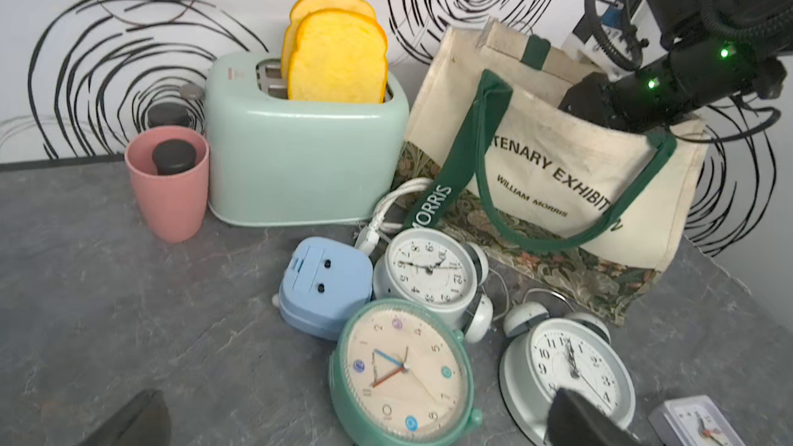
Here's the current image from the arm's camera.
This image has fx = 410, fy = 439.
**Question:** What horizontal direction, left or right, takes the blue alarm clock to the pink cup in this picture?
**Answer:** left

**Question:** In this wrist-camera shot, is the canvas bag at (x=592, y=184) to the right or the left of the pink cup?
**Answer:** right

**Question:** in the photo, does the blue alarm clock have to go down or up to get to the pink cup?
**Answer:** up

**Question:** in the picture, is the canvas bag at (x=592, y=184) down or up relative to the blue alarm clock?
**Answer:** up

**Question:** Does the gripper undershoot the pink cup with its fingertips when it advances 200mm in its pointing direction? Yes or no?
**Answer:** Yes.

